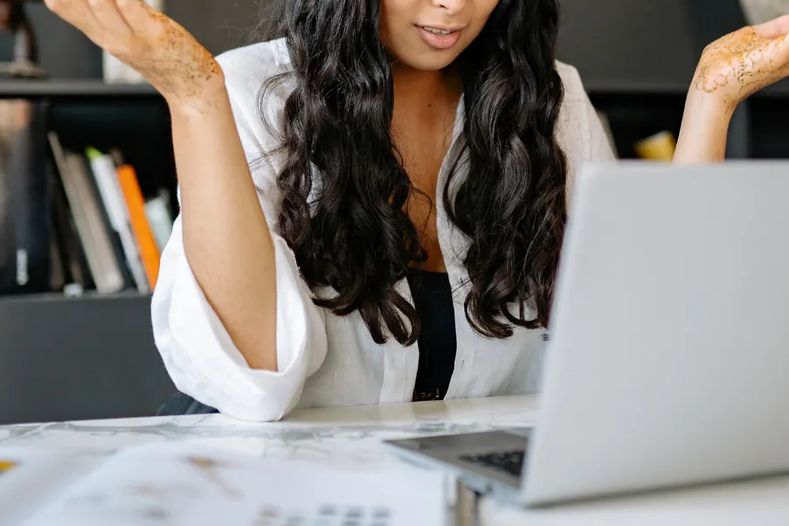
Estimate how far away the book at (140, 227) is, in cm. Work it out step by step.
Edge pixels: (119, 165), (155, 286)
Actual size ≈ 23.2 cm
Size in pixels = √((155 − 119)² + (286 − 165)²) = 126 px
Focal length ≈ 1170 px
Depth = focal length × actual size ÷ size in pixels = 1170 × 23.2 ÷ 126 = 215.4 cm
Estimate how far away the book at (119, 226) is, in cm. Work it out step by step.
Edge pixels: (94, 148), (146, 292)
Actual size ≈ 28.2 cm
Size in pixels = √((146 − 94)² + (292 − 148)²) = 153 px
Depth = focal length × actual size ÷ size in pixels = 1170 × 28.2 ÷ 153 = 215.6 cm
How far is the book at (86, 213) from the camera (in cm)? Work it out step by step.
Edge pixels: (55, 132), (108, 294)
Actual size ≈ 31.1 cm
Size in pixels = √((108 − 55)² + (294 − 132)²) = 170 px
Depth = focal length × actual size ÷ size in pixels = 1170 × 31.1 ÷ 170 = 214.0 cm
